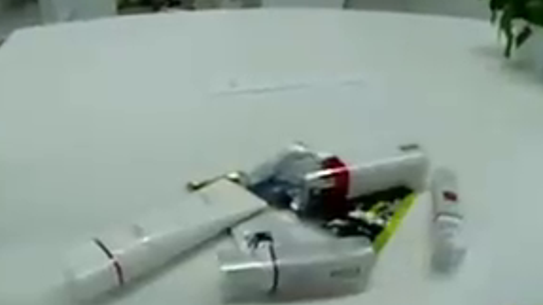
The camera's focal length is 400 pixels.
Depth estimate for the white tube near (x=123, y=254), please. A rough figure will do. 28 centimeters.
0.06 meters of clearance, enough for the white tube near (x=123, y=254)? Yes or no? Yes.
